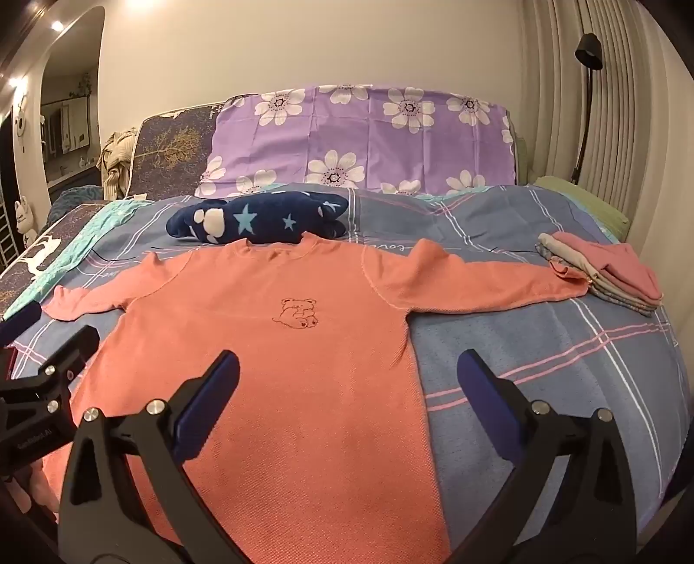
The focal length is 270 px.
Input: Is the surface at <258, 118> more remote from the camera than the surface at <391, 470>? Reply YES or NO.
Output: YES
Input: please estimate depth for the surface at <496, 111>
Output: The depth is 99.4cm.
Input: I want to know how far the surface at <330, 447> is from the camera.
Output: Close to 17.0cm.
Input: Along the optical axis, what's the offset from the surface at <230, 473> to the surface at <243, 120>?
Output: My estimate is 86.7cm.
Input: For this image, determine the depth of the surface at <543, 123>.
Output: Looks like 97.1cm.
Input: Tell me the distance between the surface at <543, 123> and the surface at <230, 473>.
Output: The distance is about 170.8cm.
